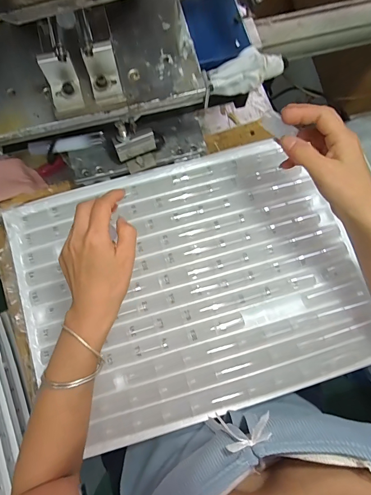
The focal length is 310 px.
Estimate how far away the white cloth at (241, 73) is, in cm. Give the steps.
Opposite edges: (213, 95), (280, 55)
True span ≈ 10.0 cm
Span in pixels = √((280 − 213)² + (95 − 55)²) = 78 px
Distance from the camera = focal length × true span ÷ span in pixels = 310 × 10.0 ÷ 78 = 39.7 cm
